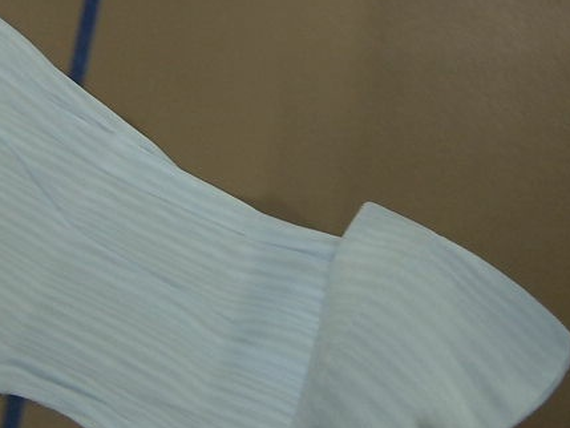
(1) The spot at pixel column 221, row 238 — depth?
Solution: 0.291 metres
(2) Does the spot at pixel column 178, row 215 sit beyond the 0.5 metres mark from the camera? (yes/no)
Solution: No
(3) how far is it the spot at pixel column 331, row 138 to the spot at pixel column 218, row 202
Solution: 0.062 metres
(4) Estimate, in the real 3D scene, the distance from the spot at pixel column 221, row 238 to the spot at pixel column 49, row 161.
Solution: 0.106 metres
(5) Estimate how far from the lens the spot at pixel column 331, row 138 is.
Solution: 0.283 metres
(6) Does the spot at pixel column 553, row 138 or the spot at pixel column 49, row 161 sit farther from the camera?
Solution: The spot at pixel column 49, row 161
(7) The spot at pixel column 178, row 215 and the spot at pixel column 553, row 138: distance?
Solution: 0.174 metres
